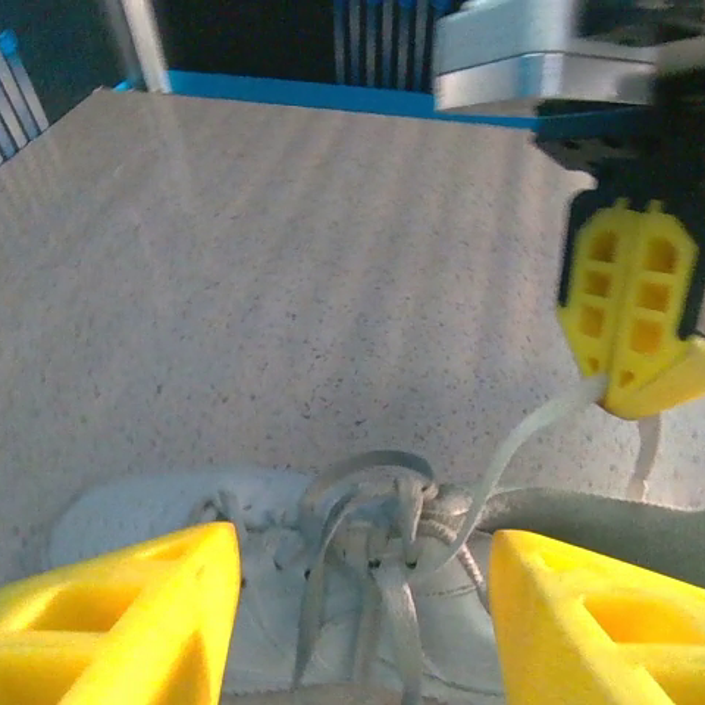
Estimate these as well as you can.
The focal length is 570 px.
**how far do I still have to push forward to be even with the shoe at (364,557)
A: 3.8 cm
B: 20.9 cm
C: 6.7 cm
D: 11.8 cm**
C: 6.7 cm

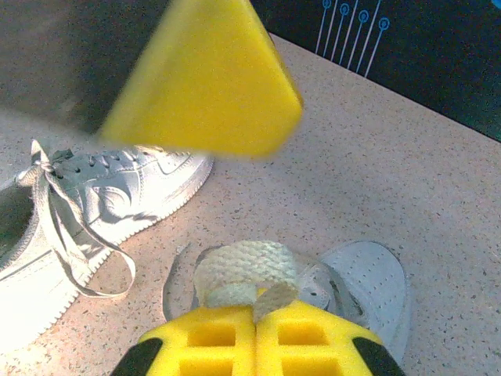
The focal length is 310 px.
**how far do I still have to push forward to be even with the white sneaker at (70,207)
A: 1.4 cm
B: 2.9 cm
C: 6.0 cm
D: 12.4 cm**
D: 12.4 cm

